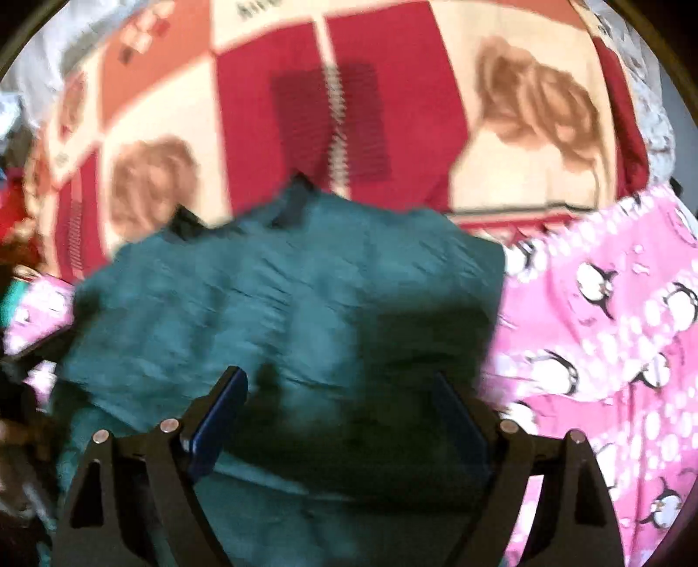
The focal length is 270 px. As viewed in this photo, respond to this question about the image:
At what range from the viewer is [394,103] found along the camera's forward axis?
20.2 centimetres

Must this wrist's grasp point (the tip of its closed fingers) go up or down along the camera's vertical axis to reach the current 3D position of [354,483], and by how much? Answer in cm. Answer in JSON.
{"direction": "down", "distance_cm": 5.7}

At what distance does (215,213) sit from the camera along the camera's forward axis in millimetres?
261

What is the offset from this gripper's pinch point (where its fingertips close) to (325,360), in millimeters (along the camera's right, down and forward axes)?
(-7, -6, 0)

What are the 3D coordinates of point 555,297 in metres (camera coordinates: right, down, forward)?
(0.192, -0.001, 0.179)

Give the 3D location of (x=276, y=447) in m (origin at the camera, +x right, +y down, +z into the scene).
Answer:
(-0.032, 0.079, 0.123)

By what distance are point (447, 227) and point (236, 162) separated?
215mm

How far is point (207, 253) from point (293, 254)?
0.070 meters

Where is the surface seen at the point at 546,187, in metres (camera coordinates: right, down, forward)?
(0.217, -0.115, 0.197)

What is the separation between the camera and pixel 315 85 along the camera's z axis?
0.203 m

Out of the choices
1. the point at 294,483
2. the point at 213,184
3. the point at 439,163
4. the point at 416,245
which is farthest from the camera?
the point at 213,184

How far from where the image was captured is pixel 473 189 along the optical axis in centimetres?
21.8

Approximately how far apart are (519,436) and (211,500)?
5.91 inches

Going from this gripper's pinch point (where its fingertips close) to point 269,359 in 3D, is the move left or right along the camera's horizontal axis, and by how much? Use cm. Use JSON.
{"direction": "left", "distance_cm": 3.7}

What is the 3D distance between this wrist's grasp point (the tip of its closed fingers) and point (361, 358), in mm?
13

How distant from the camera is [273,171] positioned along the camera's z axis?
239 mm

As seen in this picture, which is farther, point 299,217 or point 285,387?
point 299,217

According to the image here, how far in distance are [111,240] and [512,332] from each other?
51.3 centimetres

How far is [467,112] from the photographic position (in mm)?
191

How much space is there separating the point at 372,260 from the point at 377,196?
106mm

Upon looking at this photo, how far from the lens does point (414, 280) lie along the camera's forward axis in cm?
14.7

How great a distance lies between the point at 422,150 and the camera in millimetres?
214

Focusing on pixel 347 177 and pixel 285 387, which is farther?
pixel 347 177

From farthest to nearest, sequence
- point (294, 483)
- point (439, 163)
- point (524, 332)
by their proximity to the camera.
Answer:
point (439, 163)
point (524, 332)
point (294, 483)

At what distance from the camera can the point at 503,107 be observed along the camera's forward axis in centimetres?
19.1

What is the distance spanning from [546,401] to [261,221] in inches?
11.31

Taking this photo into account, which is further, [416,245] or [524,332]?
[524,332]
